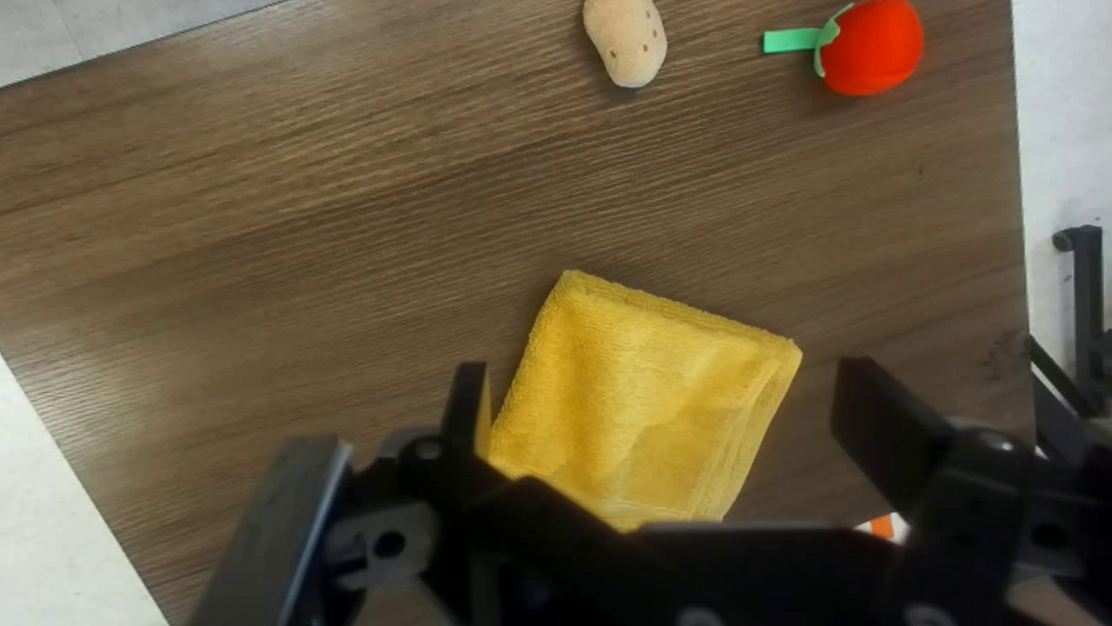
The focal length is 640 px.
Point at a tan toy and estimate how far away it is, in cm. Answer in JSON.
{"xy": [628, 44], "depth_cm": 32.8}
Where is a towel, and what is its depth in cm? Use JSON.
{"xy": [644, 399], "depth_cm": 41.3}
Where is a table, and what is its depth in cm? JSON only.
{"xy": [347, 262], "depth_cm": 37.5}
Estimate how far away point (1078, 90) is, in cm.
114.3
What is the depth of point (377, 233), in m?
0.372
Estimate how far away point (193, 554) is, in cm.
41.6
